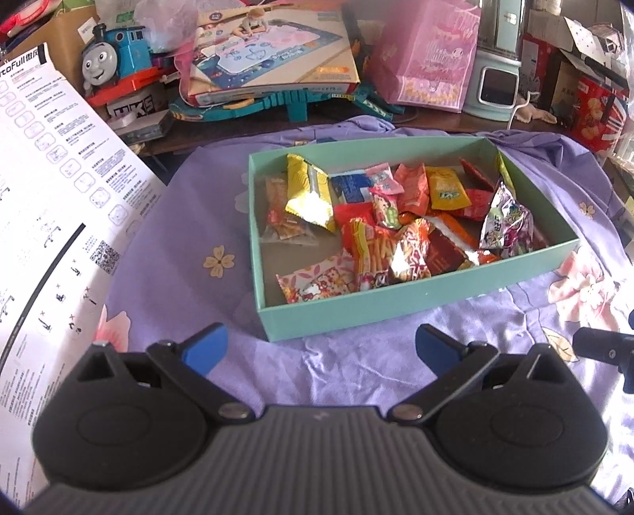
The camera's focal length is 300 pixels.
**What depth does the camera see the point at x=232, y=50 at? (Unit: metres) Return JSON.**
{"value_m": 0.446}

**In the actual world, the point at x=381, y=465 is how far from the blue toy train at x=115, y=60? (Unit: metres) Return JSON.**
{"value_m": 0.688}

